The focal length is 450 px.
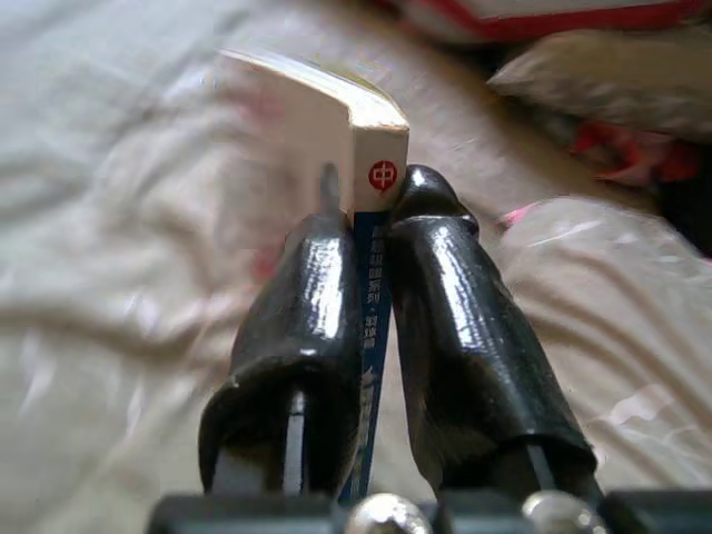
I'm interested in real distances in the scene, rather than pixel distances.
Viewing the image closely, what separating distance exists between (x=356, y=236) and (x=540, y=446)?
4.9 centimetres

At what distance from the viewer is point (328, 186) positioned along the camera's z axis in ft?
0.323

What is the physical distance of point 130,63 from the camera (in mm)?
460

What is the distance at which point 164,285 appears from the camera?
12.71 inches

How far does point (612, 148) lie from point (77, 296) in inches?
33.00

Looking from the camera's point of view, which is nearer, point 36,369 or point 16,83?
point 36,369

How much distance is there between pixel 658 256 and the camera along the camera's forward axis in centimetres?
41.1

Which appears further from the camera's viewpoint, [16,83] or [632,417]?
[16,83]

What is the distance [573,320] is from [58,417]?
36.4cm

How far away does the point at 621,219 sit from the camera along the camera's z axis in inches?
16.91

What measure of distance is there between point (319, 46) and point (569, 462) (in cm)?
67.0

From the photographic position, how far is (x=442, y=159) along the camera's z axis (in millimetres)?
572

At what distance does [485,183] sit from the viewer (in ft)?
1.895

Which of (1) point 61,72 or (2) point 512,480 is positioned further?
(1) point 61,72

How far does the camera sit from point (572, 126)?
0.787m

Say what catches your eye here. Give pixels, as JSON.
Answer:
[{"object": "book", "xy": [324, 124]}]

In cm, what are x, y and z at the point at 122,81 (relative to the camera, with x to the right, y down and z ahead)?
(-22.8, -18.1, 44.0)

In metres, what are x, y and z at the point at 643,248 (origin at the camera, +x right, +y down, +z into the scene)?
(0.271, -0.014, 0.409)
